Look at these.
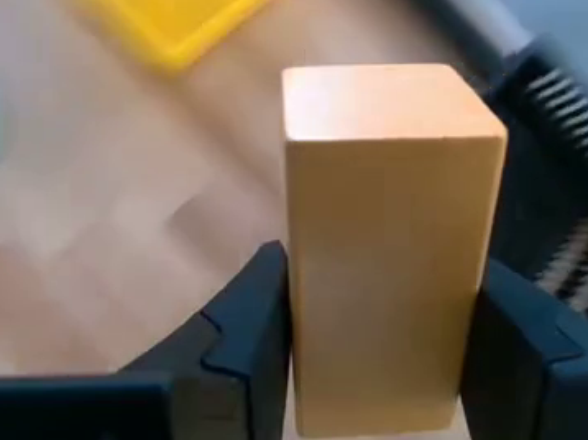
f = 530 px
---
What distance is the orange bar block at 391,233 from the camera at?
Around 78 mm.
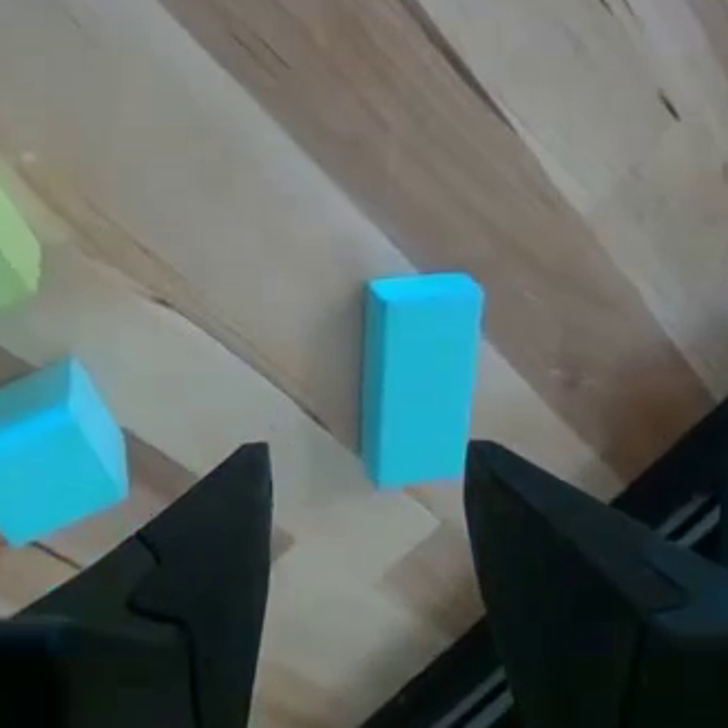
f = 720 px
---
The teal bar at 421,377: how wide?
Around 32 mm.
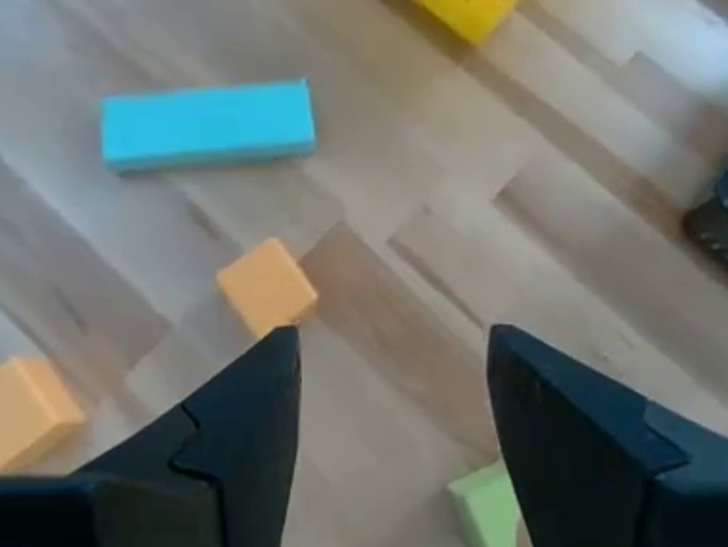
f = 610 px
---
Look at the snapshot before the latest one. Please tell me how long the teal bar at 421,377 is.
Around 63 mm.
